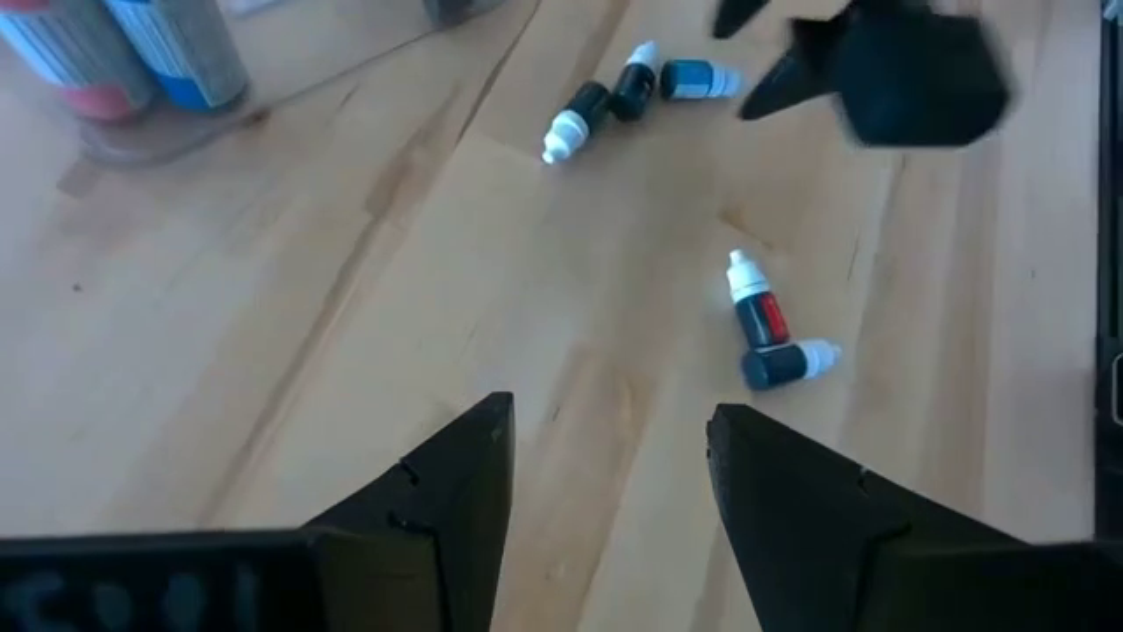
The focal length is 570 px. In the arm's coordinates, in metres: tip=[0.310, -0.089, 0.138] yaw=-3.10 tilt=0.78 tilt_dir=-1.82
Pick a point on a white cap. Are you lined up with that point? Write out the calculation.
White cap: at (567, 134)
Spot straight below the gripper: (504, 490)
Error right in the image ~ 0.019 m
Error up in the image ~ 0.161 m
Image right, in the arm's axes = (cos(yaw), sin(yaw)) = (cos(-3.10), sin(-3.10)) = (-0.999, -0.042)
Image up, in the arm's axes = (-sin(yaw), cos(yaw)) = (0.042, -0.999)
Move = error right * image right + error up * image up = 0.019 * (-0.999, -0.042) + 0.161 * (0.042, -0.999) = (-0.012, -0.162) m
Target = tip + move = (0.310, -0.089) + (-0.012, -0.162) = (0.298, -0.251) m
Length of the move = sqrt((-0.012)**2 + (-0.162)**2) = 0.162 m
Lined up (within 0.02 m)? 0.162 >= 0.02, so no
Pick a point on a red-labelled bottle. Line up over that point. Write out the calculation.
Red-labelled bottle: at (750, 290)
Spot straight below the gripper: (504, 490)
Error right in the image ~ 0.107 m
Error up in the image ~ 0.090 m
Image right, in the arm's axes = (cos(yaw), sin(yaw)) = (cos(-3.10), sin(-3.10)) = (-0.999, -0.042)
Image up, in the arm's axes = (-sin(yaw), cos(yaw)) = (0.042, -0.999)
Move = error right * image right + error up * image up = 0.107 * (-0.999, -0.042) + 0.090 * (0.042, -0.999) = (-0.103, -0.094) m
Target = tip + move = (0.310, -0.089) + (-0.103, -0.094) = (0.207, -0.183) m
Length of the move = sqrt((-0.103)**2 + (-0.094)**2) = 0.139 m
Lined up before the move (within 0.02 m)? 0.139 >= 0.02, so no
